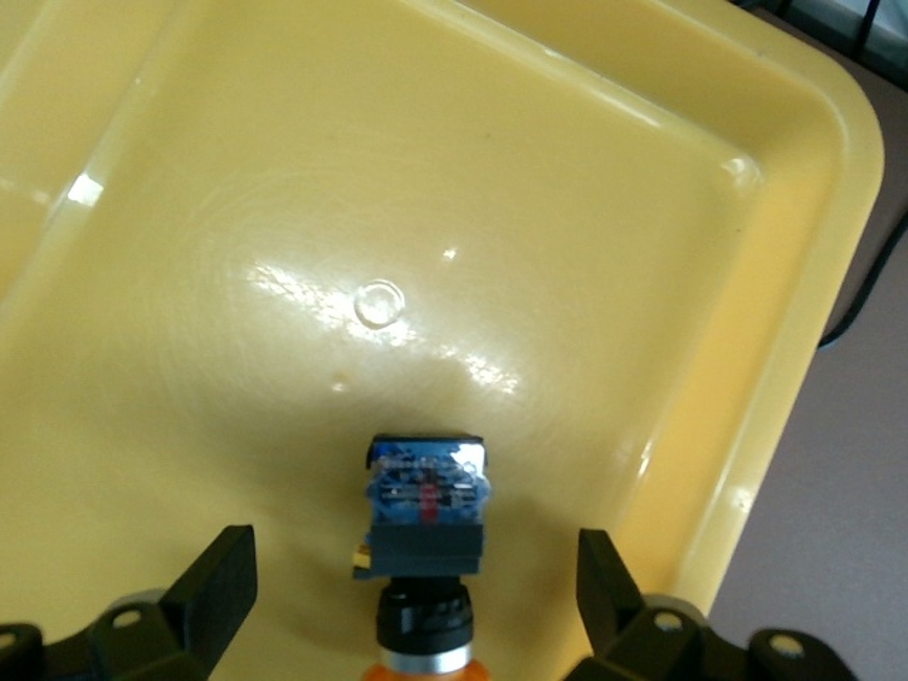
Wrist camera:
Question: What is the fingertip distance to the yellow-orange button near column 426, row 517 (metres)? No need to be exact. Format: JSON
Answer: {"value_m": 0.01}

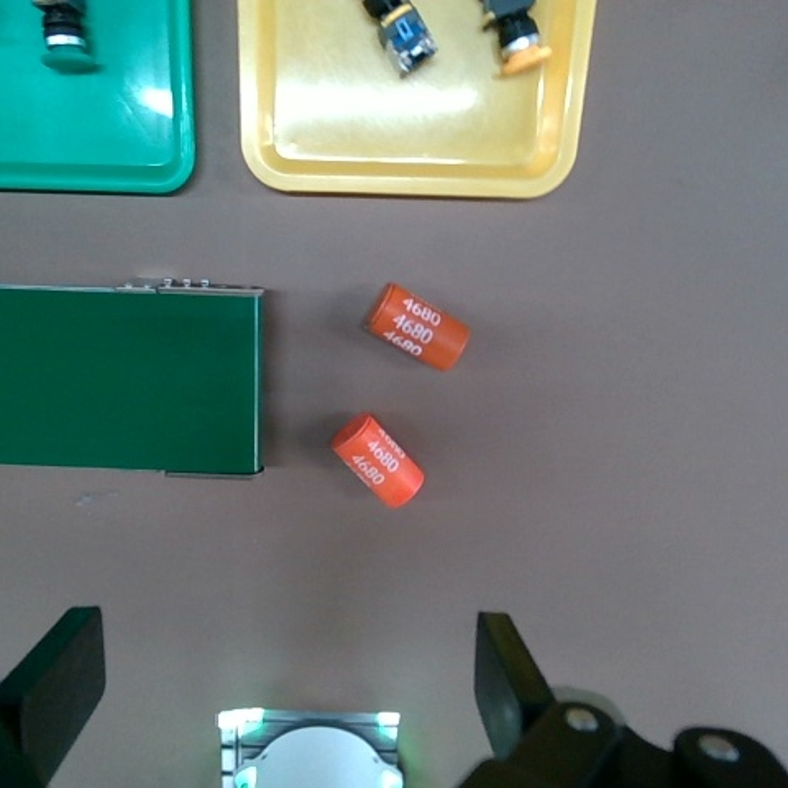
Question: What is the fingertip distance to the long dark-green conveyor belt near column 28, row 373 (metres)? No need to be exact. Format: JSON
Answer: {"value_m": 0.43}

